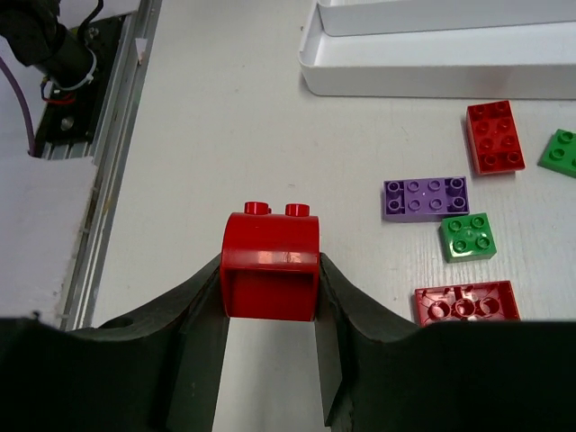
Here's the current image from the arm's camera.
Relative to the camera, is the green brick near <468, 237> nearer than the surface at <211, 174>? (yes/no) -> yes
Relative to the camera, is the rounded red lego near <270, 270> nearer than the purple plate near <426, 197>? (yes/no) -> yes
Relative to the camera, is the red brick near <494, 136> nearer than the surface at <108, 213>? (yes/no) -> yes
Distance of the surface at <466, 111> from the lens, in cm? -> roughly 31.6cm
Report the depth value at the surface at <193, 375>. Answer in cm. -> roughly 8.3cm
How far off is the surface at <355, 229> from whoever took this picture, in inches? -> roughly 12.1in
